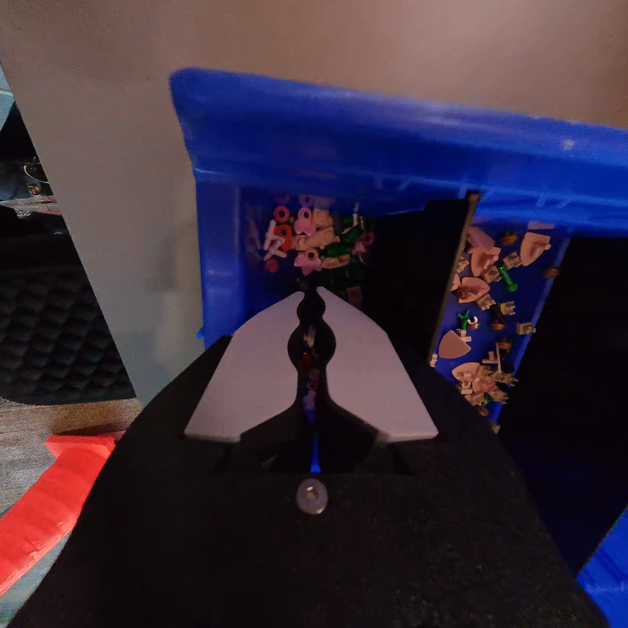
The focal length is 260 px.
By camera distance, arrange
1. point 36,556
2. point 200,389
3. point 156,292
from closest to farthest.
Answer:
point 200,389, point 156,292, point 36,556

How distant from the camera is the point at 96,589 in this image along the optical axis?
0.039 metres

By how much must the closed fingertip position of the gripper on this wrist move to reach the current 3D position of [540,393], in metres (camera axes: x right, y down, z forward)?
(0.144, 0.060, 0.023)

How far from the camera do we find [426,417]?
0.068 meters

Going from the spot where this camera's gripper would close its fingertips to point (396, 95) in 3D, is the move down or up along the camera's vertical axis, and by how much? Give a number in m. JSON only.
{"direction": "up", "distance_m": 0.092}

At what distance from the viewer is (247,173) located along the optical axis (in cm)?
7.4

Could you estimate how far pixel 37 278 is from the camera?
17.7 centimetres

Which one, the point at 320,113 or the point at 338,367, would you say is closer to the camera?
the point at 320,113

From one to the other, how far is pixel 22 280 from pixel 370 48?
248 millimetres

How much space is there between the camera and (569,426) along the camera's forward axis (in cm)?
14.8

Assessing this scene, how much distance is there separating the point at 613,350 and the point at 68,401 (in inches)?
14.70

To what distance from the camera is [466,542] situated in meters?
0.044

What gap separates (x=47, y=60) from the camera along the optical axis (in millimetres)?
106

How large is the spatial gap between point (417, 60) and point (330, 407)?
0.503 ft

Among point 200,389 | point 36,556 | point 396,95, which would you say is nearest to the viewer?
point 200,389

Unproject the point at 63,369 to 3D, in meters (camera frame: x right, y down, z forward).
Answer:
(-0.196, 0.043, 0.206)

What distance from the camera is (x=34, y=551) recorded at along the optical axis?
0.762 m

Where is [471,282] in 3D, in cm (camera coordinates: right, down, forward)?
(9.5, -1.9, 15.8)

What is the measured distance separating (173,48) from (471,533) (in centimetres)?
18.1

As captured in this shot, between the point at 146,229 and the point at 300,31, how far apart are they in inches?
4.45

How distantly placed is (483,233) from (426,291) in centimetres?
9.0

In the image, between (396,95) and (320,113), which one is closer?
(320,113)

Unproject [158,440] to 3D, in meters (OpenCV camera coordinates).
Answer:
(-0.037, 0.030, 0.062)

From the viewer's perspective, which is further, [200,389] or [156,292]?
[156,292]

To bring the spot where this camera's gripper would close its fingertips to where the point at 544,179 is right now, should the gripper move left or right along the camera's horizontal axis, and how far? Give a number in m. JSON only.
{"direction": "right", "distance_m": 0.052}

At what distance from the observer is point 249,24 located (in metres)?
0.108

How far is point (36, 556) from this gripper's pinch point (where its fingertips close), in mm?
1246
